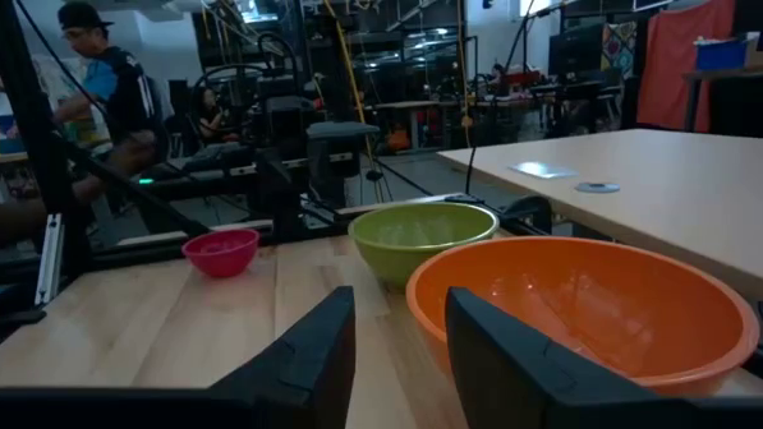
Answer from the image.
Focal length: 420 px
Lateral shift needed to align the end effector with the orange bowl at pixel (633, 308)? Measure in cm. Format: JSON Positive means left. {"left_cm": -20.6}
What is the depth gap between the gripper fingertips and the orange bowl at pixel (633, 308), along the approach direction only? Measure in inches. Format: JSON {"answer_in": 7.3}
